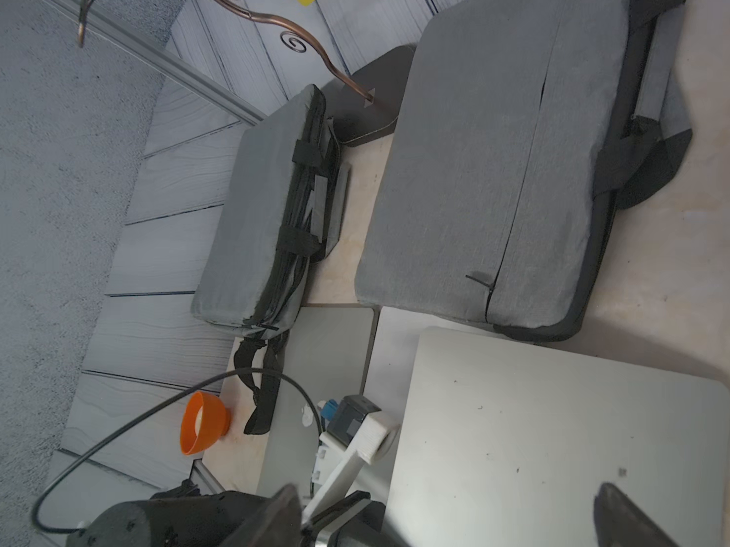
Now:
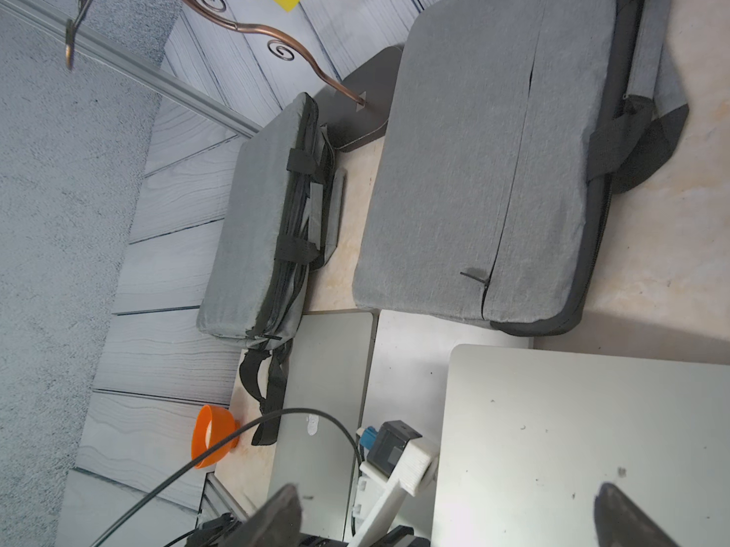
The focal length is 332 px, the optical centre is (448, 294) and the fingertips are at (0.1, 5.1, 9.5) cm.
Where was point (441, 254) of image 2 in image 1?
[447, 256]
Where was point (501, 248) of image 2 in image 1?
[507, 255]
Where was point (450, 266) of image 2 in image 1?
[455, 268]
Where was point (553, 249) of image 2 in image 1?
[557, 259]
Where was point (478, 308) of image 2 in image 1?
[482, 310]
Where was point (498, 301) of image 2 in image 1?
[502, 305]
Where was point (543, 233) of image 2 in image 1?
[548, 242]
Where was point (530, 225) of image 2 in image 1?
[536, 234]
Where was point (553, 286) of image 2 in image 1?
[556, 294]
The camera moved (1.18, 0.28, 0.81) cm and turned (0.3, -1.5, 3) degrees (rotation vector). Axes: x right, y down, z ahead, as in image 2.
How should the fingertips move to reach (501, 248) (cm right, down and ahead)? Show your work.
In image 1: (507, 255)
Lens distortion: small
Corrected for the turn = (507, 255) rotated by (-0.3, 1.5, -3) degrees = (514, 253)
Parallax in x = 514 - 501 = 13 px
Pixels from centre = 514 - 448 = 66 px
Depth = (focal length · move right - pixels from centre · move ahead) / parallax = (332 · 1.18 - 66 · 0.81) / 13 = (391.76 - 53.46) / 13 = 338.3 / 13 = 26.0 cm
Right of the camera ≈ 4.1 cm
Down from the camera ≈ -3.3 cm
From the fingertips = (right, down, depth) - fingertips = (4.1, -3.3, 26.0) - (0.1, 5.1, 9.5) = (4.0, -8.4, 16.5) cm
Is that point where the fingertips would close? no
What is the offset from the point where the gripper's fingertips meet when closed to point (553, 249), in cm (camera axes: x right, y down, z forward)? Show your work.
In image 1: (557, 259)
Lens distortion: small
Corrected for the turn = (557, 259) rotated by (-0.3, 1.5, -3) degrees = (565, 255)
Parallax in x = 565 - 553 = 12 px
Pixels from centre = 565 - 448 = 117 px
Depth = (focal length · move right - pixels from centre · move ahead) / parallax = (332 · 1.18 - 117 · 0.81) / 12 = (391.76 - 94.77) / 12 = 296.99 / 12 = 24.7 cm
Right of the camera ≈ 7.8 cm
Down from the camera ≈ -3.1 cm
From the fingertips = (right, down, depth) - fingertips = (7.8, -3.1, 24.7) - (0.1, 5.1, 9.5) = (7.7, -8.2, 15.2) cm
Is that point where the fingertips would close? no
